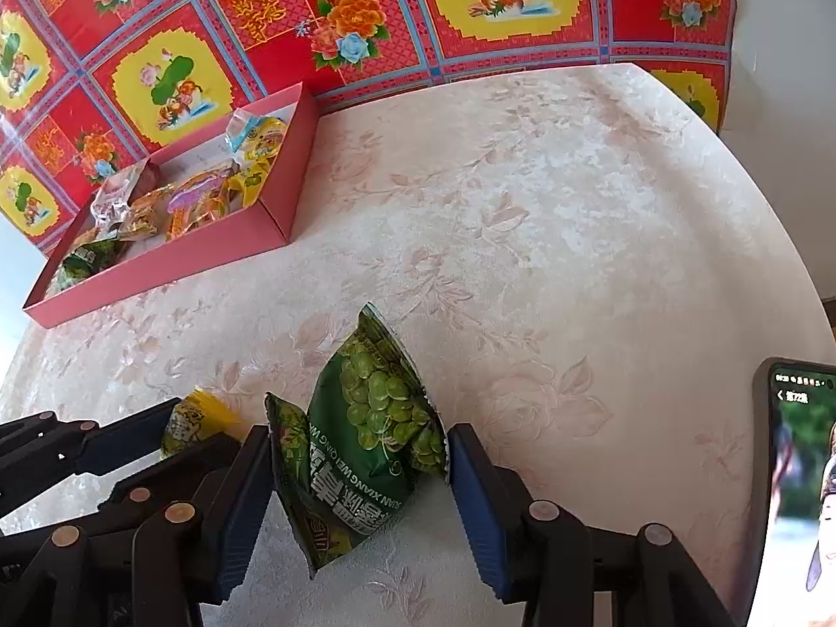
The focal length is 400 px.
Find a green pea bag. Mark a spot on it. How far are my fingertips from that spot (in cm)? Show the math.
Where the fingertips would meet: at (366, 439), depth ≈ 12.9 cm
Green pea bag: at (349, 459), depth ≈ 10.4 cm
Forward = object depth - fingertip depth = 10.4 - 12.9 = -2.5 cm
Right of the fingertips ≈ -0.5 cm
Down from the fingertips ≈ -0.2 cm
Distance = √(forward² + right² + down²) = √((-2.5)² + (-0.5)² + (-0.2)²) = 2.6 cm
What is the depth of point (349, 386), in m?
0.112
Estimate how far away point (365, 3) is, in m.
0.227
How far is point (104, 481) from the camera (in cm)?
16.7
